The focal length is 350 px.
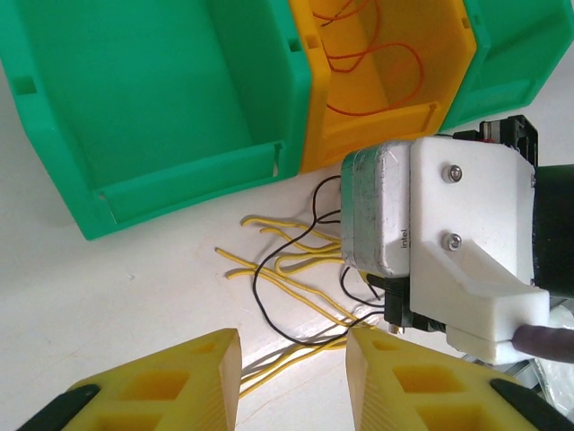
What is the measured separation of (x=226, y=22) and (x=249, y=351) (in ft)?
0.669

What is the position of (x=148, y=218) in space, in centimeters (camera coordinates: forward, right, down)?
(18.0, -7.1, 0.2)

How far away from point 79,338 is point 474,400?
0.198m

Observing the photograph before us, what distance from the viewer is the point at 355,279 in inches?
10.20

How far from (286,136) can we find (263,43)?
0.049 meters

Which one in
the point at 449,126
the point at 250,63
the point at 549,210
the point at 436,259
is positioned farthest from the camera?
the point at 449,126

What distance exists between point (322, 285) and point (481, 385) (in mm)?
189

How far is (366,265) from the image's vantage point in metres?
0.116

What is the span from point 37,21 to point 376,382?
0.795ft

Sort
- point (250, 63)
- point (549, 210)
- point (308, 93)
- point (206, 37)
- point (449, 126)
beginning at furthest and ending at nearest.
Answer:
1. point (449, 126)
2. point (206, 37)
3. point (250, 63)
4. point (308, 93)
5. point (549, 210)

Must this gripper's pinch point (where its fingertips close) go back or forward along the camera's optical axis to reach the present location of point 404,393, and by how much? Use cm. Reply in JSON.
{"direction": "back", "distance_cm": 3.4}

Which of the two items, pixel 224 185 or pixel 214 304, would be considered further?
pixel 214 304

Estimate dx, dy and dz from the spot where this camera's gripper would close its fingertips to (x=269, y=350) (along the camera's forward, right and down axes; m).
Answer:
(0.136, -0.013, 0.053)

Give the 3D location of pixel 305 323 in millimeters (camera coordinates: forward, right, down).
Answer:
(241, 12, 74)

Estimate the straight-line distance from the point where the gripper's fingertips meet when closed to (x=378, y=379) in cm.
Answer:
3.3

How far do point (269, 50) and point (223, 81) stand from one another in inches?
2.49

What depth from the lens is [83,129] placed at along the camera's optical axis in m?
0.196

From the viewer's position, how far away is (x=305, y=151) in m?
0.202

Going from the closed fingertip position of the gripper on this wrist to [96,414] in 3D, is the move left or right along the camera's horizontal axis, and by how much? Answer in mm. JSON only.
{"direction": "left", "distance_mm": 32}

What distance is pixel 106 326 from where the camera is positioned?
19.4cm

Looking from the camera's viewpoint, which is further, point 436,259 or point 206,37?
point 206,37

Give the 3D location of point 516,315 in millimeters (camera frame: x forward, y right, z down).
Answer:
(97, 63, 28)

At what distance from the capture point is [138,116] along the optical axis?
0.685 feet

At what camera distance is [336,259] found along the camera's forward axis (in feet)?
0.820

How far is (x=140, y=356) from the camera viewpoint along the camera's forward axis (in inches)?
7.85

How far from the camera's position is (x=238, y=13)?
19.5cm

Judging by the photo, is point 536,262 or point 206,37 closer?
point 536,262
